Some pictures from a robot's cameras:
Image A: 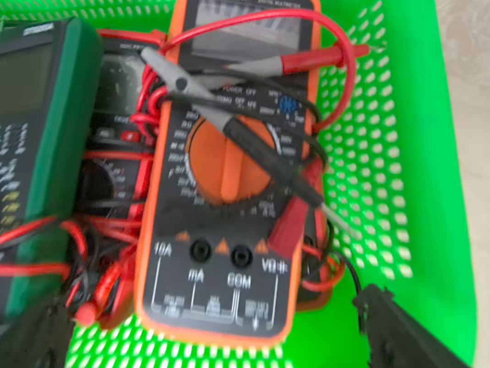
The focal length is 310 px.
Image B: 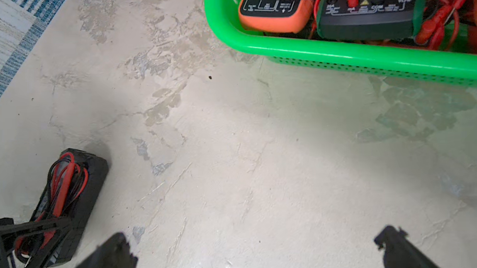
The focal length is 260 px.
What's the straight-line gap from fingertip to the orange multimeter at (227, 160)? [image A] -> 6.6 cm
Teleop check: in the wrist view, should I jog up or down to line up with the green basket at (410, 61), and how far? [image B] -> up by 2.8 cm
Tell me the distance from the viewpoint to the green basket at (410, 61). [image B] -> 18.8 cm
